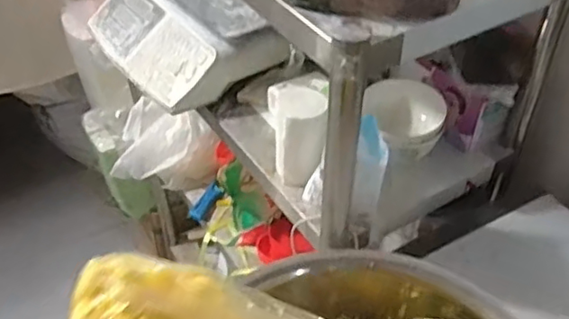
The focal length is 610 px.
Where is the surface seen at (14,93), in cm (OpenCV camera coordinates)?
(-76.6, -18.9, 175.0)

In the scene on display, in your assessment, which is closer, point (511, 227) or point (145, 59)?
point (511, 227)

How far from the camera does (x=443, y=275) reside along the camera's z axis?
0.653 metres

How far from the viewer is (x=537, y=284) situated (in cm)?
77.6

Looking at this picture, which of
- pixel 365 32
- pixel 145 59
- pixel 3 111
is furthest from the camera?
pixel 3 111

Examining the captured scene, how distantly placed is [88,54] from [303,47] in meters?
0.982

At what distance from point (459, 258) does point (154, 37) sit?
617 millimetres

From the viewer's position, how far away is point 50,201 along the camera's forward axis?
1.998 meters

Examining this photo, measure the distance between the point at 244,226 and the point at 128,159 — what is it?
0.323 m

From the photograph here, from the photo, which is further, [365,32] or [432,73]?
[432,73]

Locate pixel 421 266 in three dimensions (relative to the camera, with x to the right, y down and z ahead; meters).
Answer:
(0.149, 0.116, 0.657)

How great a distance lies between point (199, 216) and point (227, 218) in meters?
0.064

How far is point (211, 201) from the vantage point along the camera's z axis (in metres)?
1.336

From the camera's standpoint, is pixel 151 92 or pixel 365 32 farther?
pixel 151 92

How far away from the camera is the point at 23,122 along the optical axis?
183.4 cm

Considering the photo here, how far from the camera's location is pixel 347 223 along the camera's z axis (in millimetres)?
783

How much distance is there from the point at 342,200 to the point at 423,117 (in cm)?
23.9

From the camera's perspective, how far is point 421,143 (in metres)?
0.873

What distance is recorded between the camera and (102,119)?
1584mm

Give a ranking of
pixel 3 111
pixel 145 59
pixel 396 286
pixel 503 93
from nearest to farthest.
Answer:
pixel 396 286
pixel 503 93
pixel 145 59
pixel 3 111

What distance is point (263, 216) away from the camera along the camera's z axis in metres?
1.228

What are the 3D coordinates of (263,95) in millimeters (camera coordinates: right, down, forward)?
(-35, -106, 1014)

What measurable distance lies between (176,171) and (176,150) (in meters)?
0.046
